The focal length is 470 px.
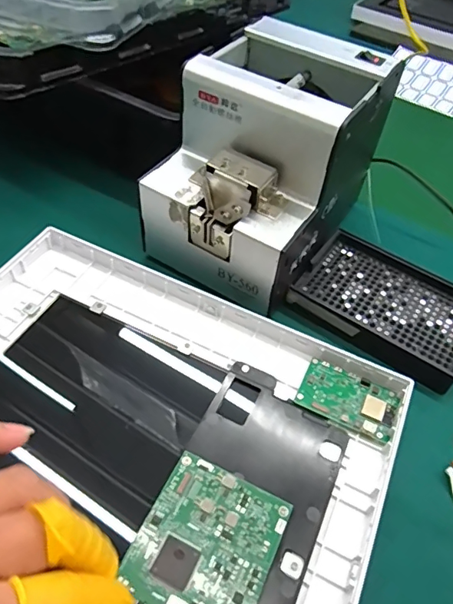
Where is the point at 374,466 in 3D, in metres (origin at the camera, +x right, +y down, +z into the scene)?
(0.092, 0.102, 0.290)

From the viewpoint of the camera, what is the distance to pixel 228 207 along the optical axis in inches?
12.79

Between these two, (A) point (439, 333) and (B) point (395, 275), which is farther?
(B) point (395, 275)

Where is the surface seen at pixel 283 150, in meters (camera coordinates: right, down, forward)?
(0.041, -0.108, 0.332)

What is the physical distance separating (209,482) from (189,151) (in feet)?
0.82

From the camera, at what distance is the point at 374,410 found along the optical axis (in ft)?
1.01

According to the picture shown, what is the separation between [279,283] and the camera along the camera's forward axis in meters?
0.34

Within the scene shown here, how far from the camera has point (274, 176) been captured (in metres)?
0.33

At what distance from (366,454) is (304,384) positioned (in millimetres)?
58

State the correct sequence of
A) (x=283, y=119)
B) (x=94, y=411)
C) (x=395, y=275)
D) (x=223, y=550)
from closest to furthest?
(x=223, y=550), (x=283, y=119), (x=395, y=275), (x=94, y=411)

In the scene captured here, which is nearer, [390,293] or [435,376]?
[435,376]

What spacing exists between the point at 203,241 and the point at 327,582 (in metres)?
0.23

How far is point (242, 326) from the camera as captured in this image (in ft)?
1.14

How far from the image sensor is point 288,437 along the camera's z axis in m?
0.29

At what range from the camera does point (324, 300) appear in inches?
14.64

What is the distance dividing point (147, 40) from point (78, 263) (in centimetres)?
25.1

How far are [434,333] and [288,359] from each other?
12.1cm

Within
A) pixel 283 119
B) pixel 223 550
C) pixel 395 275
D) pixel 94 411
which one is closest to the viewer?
pixel 223 550

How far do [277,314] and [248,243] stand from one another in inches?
3.01

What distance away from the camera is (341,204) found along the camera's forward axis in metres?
0.42

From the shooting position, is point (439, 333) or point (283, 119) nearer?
point (283, 119)

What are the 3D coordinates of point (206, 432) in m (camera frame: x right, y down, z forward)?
(-0.013, 0.081, 0.290)

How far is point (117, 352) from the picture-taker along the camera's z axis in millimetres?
1194
